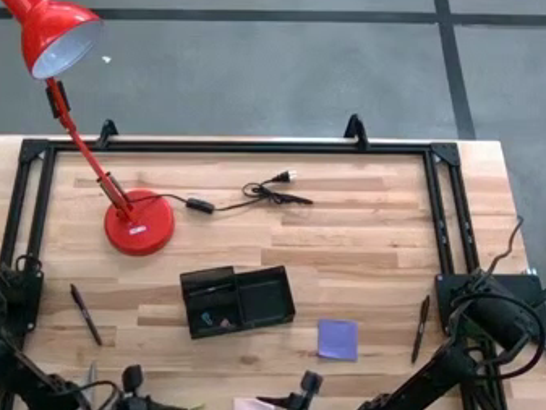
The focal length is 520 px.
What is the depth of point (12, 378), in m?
0.709
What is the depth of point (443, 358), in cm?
66.8
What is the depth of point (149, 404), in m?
0.873
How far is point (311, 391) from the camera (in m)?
0.858
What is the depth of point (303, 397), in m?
0.877
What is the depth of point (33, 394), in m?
0.753
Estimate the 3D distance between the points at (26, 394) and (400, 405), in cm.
53.7
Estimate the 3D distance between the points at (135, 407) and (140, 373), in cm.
8.2
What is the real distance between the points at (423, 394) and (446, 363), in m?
0.066
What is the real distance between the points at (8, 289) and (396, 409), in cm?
66.3
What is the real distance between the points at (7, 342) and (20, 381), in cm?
8.1
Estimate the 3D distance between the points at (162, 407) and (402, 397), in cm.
40.0
